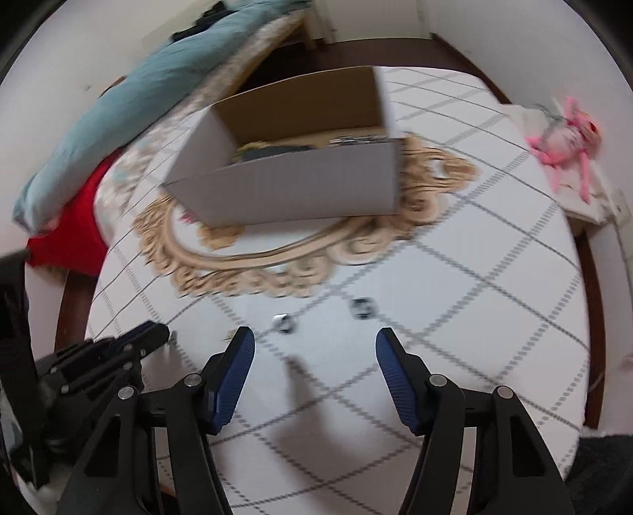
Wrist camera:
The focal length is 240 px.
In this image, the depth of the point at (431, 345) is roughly 13.2 cm.
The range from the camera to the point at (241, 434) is 13.8 cm.
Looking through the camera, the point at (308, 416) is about 13.4 cm away.
